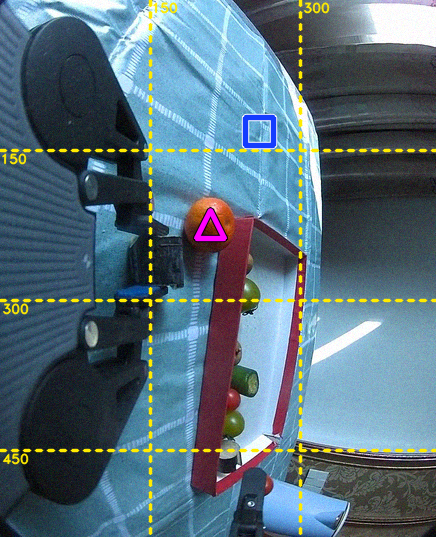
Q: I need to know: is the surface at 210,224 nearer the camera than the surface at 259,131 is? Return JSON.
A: {"estimate": true}
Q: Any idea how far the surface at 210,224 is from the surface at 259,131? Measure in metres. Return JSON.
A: {"estimate_m": 0.204}
